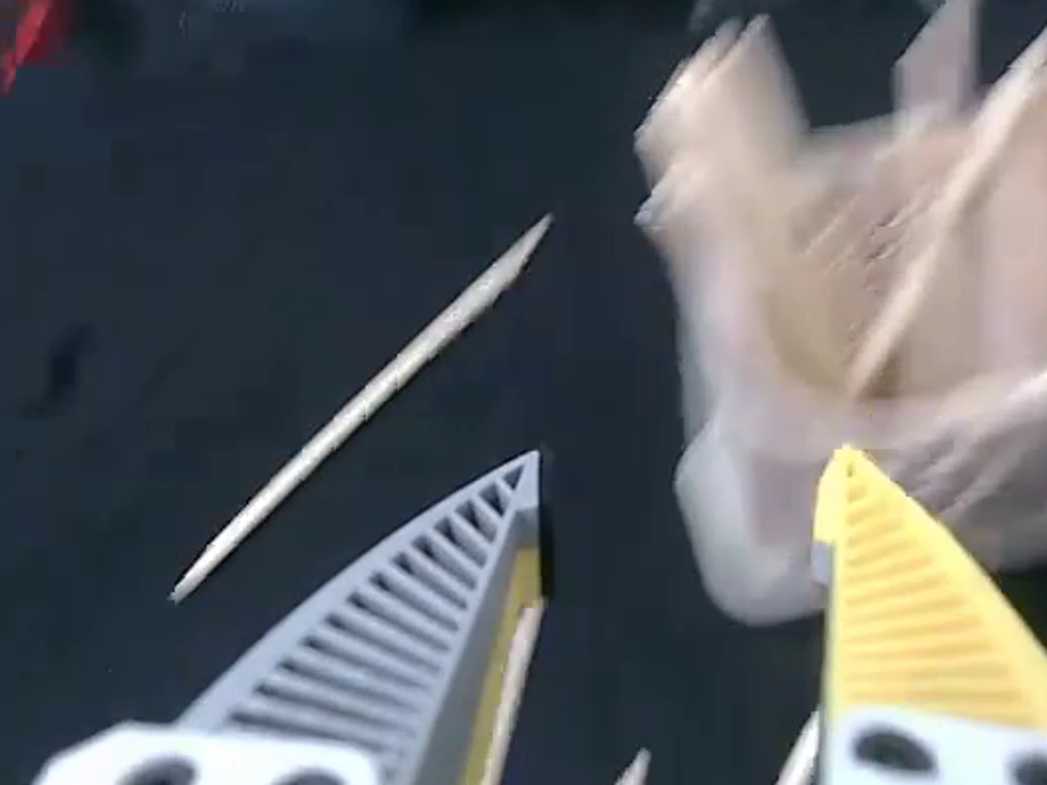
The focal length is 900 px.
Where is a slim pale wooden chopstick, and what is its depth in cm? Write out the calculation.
Location: (485, 291)
Edges: (171, 592), (547, 230)
Apparent size = sqrt((547 - 171)^2 + (592 - 230)^2) = 522 px
Physical size: about 18.7 cm
Distance from the camera = focal length * physical size / apparent size = 900 * 18.7 / 522 = 32.2 cm
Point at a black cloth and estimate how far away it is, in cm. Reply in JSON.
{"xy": [215, 243], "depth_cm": 37.1}
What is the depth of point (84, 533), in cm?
32.3
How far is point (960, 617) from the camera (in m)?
0.093
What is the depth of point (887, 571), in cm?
10.2
